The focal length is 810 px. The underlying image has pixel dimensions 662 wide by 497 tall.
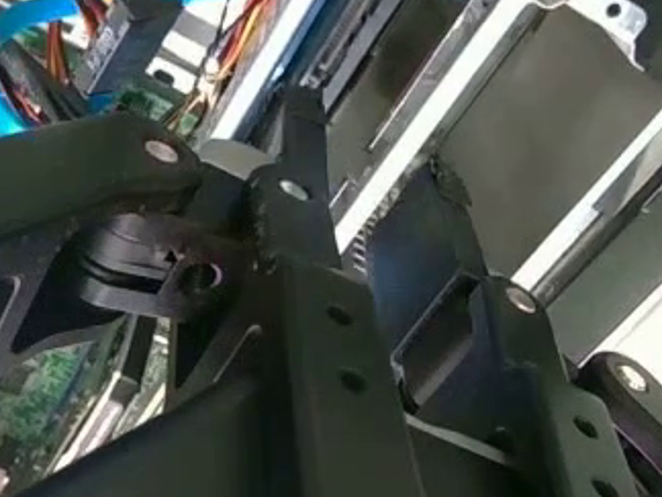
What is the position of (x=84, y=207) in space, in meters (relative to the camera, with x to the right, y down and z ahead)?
(-0.028, -0.005, 0.091)

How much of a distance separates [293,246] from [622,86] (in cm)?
15.7

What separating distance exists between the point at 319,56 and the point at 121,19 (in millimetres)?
52

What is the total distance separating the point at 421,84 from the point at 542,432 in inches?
4.38

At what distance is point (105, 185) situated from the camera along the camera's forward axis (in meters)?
0.095

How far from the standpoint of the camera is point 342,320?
0.091 m

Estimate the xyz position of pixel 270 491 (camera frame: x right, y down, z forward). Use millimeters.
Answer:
(-5, 22, 73)

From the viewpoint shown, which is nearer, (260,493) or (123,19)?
(260,493)

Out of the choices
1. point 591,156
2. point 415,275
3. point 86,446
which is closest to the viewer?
point 415,275

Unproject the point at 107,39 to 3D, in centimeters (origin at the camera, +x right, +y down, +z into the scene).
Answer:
(-4.3, -4.0, 15.3)

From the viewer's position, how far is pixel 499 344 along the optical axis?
0.364 ft

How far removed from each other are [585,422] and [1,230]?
6.8 cm

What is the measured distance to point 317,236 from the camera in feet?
0.358

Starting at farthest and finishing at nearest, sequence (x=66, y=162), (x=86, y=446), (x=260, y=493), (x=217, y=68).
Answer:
(x=86, y=446) → (x=217, y=68) → (x=66, y=162) → (x=260, y=493)

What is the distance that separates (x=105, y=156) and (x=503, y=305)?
0.060m

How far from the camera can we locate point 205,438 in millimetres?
75

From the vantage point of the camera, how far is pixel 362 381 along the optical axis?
3.25 inches

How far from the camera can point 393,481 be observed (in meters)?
0.072

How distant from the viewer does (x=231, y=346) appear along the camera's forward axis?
9.9 centimetres

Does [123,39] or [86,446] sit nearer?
[123,39]

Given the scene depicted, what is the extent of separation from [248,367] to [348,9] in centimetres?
11.1

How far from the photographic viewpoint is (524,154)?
274 millimetres
